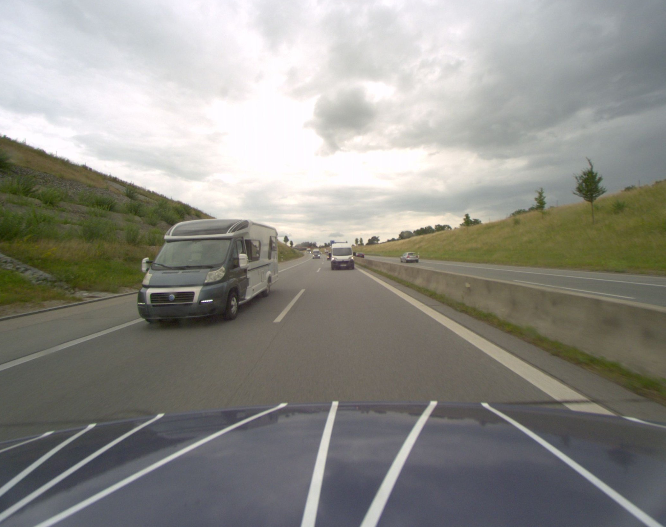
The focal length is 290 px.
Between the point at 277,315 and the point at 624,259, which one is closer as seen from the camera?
the point at 277,315

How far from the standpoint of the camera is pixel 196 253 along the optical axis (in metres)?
8.45

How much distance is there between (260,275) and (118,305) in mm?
5779

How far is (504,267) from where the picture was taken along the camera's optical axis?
25.6 metres

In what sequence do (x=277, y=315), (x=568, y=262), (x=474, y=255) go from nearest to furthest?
(x=277, y=315), (x=568, y=262), (x=474, y=255)

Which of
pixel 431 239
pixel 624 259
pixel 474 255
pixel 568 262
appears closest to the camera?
pixel 624 259

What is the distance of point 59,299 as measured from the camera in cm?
1063

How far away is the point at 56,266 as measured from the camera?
1343 centimetres

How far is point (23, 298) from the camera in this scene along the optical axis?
10097 millimetres

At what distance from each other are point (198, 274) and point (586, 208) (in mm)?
43622

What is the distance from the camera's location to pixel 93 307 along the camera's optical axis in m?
10.7

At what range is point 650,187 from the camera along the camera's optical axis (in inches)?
1169

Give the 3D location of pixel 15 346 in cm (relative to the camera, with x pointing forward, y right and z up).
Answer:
(607, -647, -169)

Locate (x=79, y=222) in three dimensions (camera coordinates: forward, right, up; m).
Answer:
(23.24, -20.08, 3.26)

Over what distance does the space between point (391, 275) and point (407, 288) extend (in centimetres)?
521

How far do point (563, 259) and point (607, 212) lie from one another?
11851mm

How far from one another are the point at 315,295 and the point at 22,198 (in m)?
23.5

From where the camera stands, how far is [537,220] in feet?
132

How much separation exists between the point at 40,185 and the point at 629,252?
4999cm

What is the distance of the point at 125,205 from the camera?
118ft

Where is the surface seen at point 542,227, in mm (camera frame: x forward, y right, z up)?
(36396, 26576, 4633)

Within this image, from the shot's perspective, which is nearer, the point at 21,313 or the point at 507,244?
the point at 21,313
